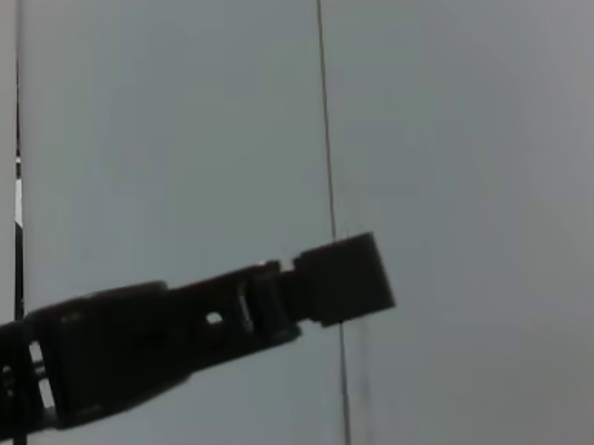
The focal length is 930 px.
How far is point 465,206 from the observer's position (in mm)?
549

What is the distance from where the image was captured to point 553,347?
510mm

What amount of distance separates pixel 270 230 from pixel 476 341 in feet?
0.596

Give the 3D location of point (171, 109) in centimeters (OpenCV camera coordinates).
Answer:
(-10.3, -9.2, 75.2)

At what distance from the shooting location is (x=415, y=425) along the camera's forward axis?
0.572 meters

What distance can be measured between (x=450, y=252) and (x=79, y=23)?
467mm

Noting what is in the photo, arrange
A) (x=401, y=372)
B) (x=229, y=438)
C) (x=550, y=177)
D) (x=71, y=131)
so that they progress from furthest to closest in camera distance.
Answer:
1. (x=71, y=131)
2. (x=229, y=438)
3. (x=401, y=372)
4. (x=550, y=177)

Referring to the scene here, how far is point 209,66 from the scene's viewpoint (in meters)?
0.721

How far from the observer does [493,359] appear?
53.5 cm

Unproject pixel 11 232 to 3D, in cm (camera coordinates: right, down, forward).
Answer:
(-27.8, 1.0, 89.2)

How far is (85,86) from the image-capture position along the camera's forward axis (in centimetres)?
84.4

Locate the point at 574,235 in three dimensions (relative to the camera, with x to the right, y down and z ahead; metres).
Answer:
(0.145, 0.006, 0.503)

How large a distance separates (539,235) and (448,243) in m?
0.059

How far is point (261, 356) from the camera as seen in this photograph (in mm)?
666

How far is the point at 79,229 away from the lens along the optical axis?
2.752 ft

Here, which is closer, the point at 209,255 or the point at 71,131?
the point at 209,255

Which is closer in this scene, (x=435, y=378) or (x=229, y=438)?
(x=435, y=378)

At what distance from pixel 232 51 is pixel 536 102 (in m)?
0.265

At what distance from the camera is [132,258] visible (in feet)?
2.560

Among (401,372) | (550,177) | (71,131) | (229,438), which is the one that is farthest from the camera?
(71,131)

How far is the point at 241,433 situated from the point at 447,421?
0.180 meters

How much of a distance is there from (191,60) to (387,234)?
24.6cm

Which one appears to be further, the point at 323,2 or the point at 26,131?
the point at 26,131
